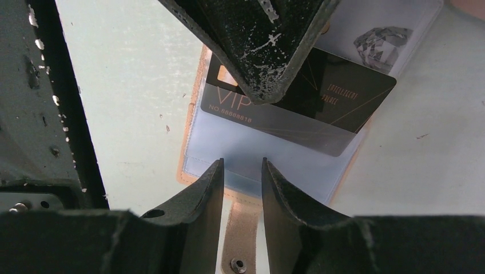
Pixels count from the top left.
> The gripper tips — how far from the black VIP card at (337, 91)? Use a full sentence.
Measured at the fingertips, my distance to the black VIP card at (337, 91) is 2.7 inches.
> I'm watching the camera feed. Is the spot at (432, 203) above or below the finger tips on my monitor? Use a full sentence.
In the photo, the spot at (432, 203) is below the finger tips.
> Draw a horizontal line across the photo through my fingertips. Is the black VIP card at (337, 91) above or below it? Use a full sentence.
The black VIP card at (337, 91) appears above the fingertips in the photo.
